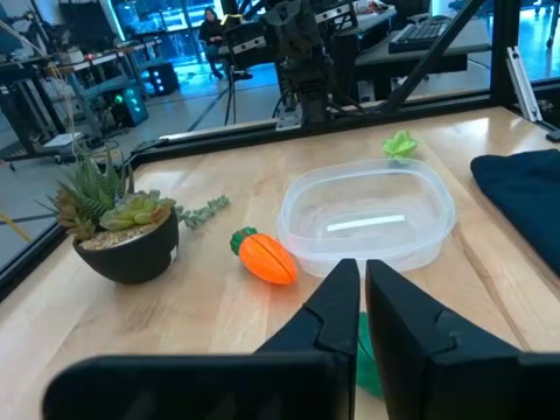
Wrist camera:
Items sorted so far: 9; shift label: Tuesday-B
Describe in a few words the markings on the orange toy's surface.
Thin dark lines
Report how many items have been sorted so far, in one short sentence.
So far, 9 items have been sorted.
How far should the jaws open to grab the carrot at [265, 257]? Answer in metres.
0.038 metres
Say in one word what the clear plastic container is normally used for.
Storage
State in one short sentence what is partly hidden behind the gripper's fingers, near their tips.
A green object is partly hidden behind the gripper's fingers.
